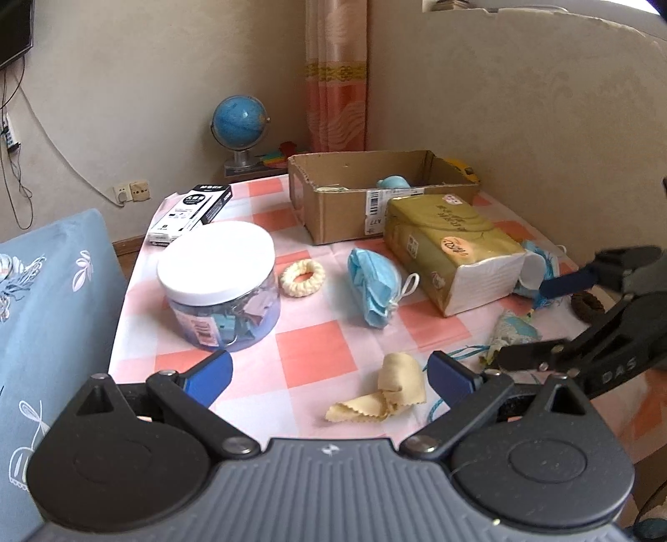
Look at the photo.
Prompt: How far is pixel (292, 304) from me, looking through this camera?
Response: Close to 29.2 cm.

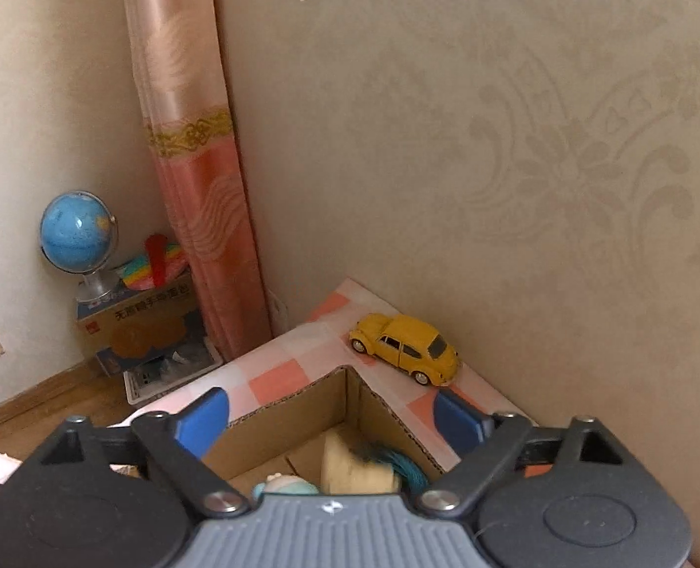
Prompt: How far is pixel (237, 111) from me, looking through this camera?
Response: Close to 61.9 cm.

